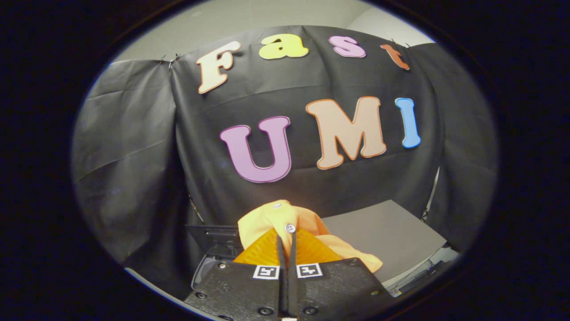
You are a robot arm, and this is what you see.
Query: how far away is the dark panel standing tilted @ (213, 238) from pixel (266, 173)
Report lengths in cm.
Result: 37.8 cm
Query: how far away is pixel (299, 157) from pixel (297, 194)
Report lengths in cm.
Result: 18.7 cm
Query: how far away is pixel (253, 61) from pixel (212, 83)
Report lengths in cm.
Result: 22.0 cm
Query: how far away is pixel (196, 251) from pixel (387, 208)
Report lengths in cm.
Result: 100.4 cm
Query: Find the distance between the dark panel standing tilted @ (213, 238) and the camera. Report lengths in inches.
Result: 16.6 in
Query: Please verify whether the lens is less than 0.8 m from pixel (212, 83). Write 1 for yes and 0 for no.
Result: 1
